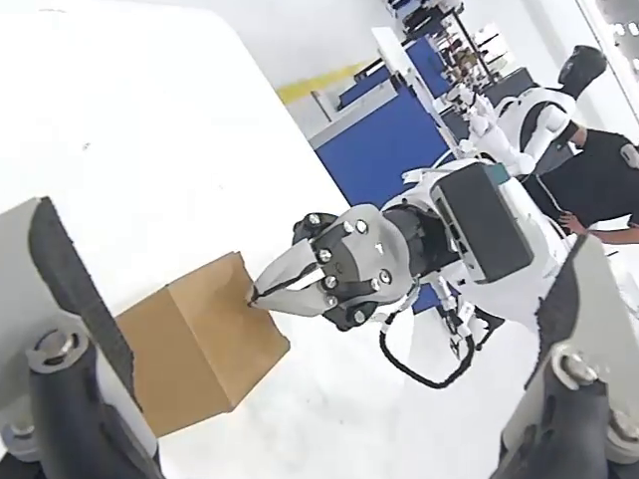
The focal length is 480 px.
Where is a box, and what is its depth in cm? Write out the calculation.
Location: (199, 346)
Opposite edges: (164, 287), (232, 407)
Size in the image = sqrt((232 - 164)^2 + (407 - 287)^2) = 138 px
Actual size: about 7.9 cm
Depth = focal length * actual size / size in the image = 480 * 7.9 / 138 = 27.5 cm
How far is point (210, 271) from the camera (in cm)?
30.6
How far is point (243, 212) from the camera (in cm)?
53.3
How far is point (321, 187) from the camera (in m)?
0.741
